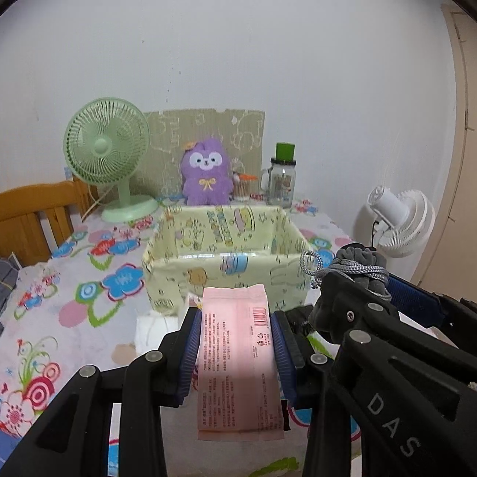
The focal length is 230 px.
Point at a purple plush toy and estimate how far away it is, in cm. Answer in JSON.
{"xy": [206, 176], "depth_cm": 57.2}
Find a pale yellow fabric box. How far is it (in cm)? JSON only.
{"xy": [195, 267], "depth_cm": 23.1}
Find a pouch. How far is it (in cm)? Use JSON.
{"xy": [360, 262], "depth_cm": 11.6}
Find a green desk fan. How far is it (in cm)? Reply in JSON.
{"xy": [110, 157], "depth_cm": 41.1}
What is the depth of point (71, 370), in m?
0.197
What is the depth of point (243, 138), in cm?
64.0
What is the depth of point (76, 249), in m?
0.418
